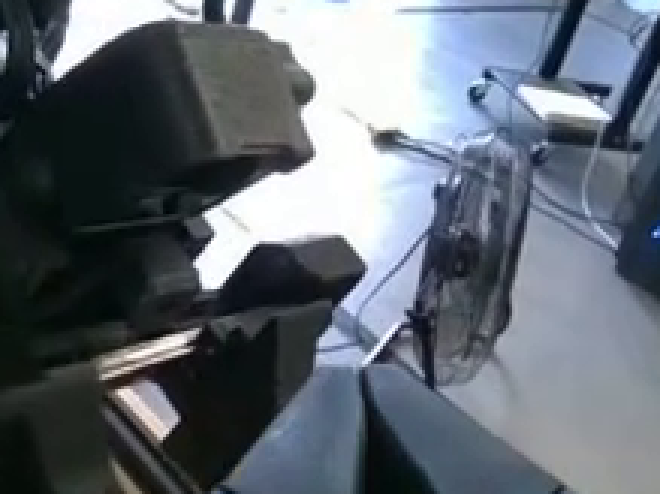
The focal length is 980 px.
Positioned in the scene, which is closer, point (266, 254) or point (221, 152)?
point (221, 152)

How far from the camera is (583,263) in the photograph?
9.733 feet

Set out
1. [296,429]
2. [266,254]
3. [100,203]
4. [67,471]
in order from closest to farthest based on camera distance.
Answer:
1. [296,429]
2. [67,471]
3. [100,203]
4. [266,254]

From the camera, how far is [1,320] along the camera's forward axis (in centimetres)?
21.5

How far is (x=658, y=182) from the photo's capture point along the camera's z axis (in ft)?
9.630

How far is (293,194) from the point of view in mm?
2781

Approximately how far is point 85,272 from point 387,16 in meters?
4.456

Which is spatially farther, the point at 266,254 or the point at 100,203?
the point at 266,254

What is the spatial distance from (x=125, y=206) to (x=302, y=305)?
7.3 cm

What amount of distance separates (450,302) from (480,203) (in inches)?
8.49

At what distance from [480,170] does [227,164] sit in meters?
1.846

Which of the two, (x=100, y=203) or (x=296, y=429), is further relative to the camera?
(x=100, y=203)

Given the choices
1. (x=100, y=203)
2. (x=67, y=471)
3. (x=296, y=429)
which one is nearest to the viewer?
(x=296, y=429)

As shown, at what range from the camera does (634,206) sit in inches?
120.11

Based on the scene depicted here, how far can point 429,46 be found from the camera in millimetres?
4344

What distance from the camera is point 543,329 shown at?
101.26 inches

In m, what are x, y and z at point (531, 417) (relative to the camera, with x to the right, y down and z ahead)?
(0.451, 0.383, 2.230)

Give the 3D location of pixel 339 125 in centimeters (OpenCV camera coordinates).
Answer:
(2.6, -41.5, 330.9)

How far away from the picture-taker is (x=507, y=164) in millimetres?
2051

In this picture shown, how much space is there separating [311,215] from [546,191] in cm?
103.5

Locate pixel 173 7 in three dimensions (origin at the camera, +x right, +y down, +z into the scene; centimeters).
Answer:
(-61.7, -93.8, 377.1)

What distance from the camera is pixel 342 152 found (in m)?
3.126
